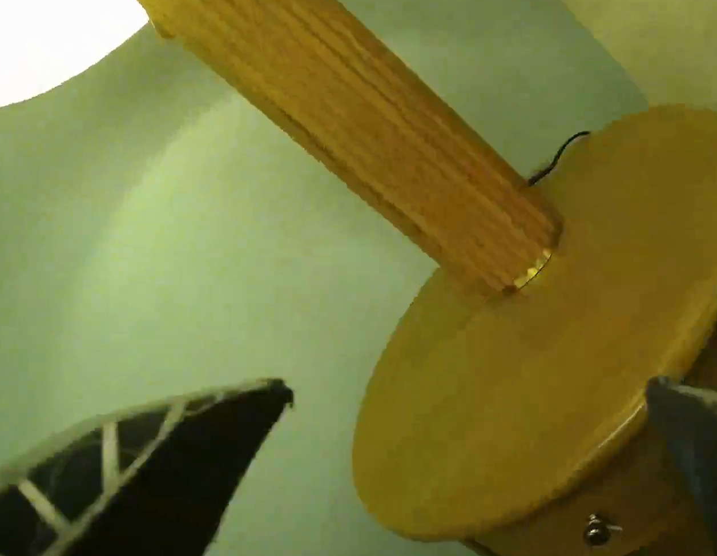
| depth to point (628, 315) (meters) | 0.356 |
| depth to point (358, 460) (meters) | 0.580 |
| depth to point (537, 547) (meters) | 0.380 |
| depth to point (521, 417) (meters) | 0.389 |
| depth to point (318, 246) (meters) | 0.849 |
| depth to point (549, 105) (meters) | 1.064 |
